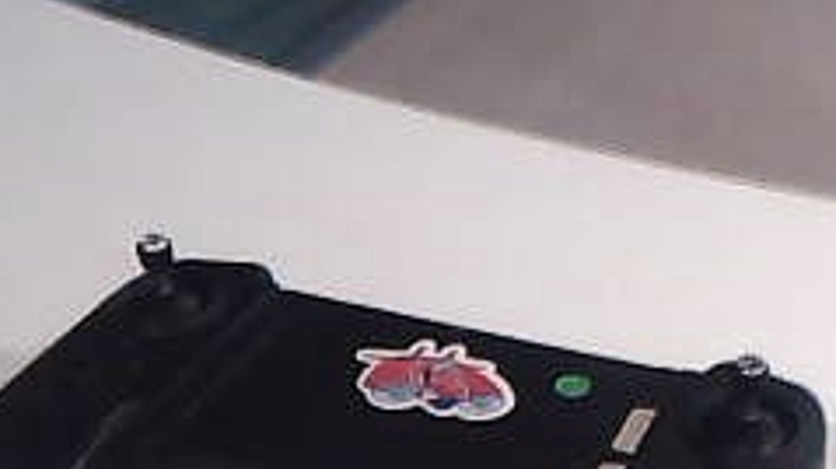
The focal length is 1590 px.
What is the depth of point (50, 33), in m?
0.699
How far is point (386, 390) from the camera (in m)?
0.444
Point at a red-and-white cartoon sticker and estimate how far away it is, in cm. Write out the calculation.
Location: (424, 372)
Opposite edges: (366, 367), (511, 390)
Apparent size = √((511 − 366)² + (390 − 367)²) = 147 px
True size ≈ 4.3 cm
Depth = focal length × true size ÷ apparent size = 1590 × 4.3 ÷ 147 = 46.5 cm
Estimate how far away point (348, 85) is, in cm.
238.6
